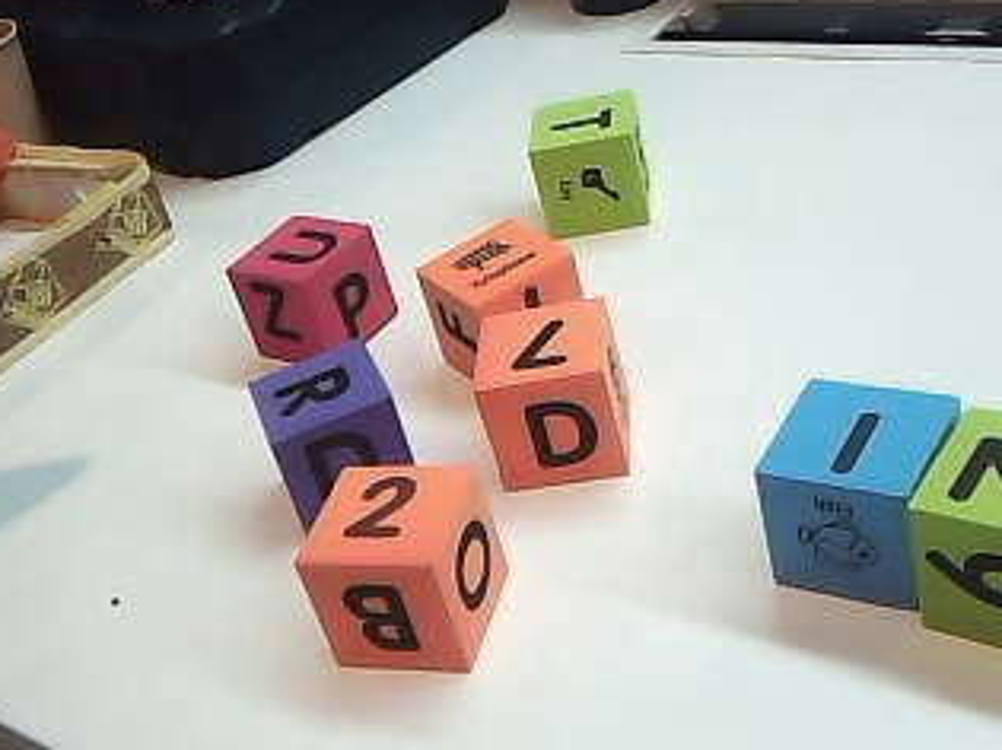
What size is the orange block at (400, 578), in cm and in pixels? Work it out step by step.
True size ≈ 7.0 cm
Opposite edges: (400, 465), (400, 668)
Apparent size = 668 - 465 = 203 px
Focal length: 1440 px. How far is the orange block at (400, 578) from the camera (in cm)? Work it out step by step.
Depth = focal length · true size / apparent size = 1440 · 7.0 / 203 = 49.7 cm
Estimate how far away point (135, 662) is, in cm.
54.4
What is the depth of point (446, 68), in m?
0.94
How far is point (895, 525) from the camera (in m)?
0.45
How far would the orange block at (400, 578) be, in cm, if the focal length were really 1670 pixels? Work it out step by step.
Depth = focal length · true size / apparent size = 1670 · 7.0 / 203 = 57.6 cm
